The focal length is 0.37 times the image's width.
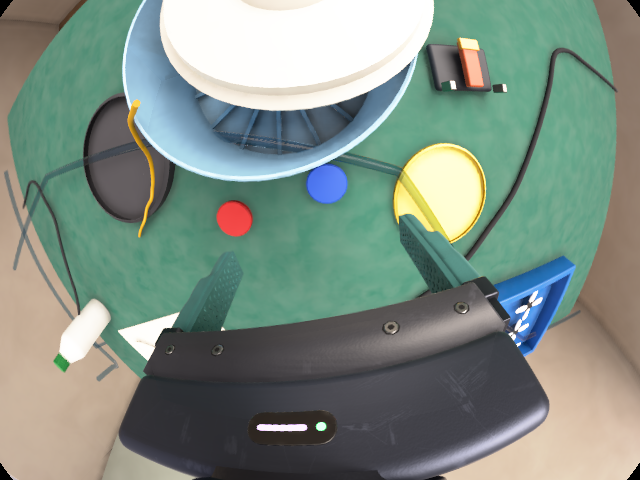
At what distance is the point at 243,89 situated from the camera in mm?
129

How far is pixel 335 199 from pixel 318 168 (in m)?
0.053

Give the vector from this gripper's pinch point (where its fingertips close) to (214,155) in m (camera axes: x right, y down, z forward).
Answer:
(-0.109, -0.094, 0.068)

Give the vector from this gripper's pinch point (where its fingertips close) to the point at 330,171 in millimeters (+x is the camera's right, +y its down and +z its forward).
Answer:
(17, -101, 170)

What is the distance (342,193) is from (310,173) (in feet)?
0.181

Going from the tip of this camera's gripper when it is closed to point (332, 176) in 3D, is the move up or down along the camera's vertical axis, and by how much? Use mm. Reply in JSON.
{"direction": "up", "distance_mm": 94}

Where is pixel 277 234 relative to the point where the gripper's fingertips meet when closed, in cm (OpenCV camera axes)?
(-6.6, -1.3, 22.5)

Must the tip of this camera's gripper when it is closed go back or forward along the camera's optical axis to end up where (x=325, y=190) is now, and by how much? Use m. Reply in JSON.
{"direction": "forward", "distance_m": 0.183}

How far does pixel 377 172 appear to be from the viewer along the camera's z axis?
0.333 m

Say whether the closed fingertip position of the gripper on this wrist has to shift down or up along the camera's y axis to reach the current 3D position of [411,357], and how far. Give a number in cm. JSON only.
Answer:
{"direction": "down", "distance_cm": 2.3}

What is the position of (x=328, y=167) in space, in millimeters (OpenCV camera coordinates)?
(12, -102, 320)

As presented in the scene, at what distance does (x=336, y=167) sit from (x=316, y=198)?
0.178 ft

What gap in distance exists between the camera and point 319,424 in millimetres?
36

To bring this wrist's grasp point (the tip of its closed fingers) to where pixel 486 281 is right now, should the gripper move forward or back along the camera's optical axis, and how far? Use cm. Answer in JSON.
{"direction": "back", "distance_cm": 8.0}

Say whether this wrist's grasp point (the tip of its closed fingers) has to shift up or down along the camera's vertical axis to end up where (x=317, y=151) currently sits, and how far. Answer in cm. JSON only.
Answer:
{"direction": "up", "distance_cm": 9.8}

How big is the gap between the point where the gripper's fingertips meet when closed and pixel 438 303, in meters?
0.102

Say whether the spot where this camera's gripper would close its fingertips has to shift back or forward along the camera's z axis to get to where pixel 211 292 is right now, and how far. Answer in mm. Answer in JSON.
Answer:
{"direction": "back", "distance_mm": 38}

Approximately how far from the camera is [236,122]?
0.287m

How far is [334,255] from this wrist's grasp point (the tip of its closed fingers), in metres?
0.247

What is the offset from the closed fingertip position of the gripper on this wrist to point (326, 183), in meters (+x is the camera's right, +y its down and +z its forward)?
(0.012, -0.085, 0.178)
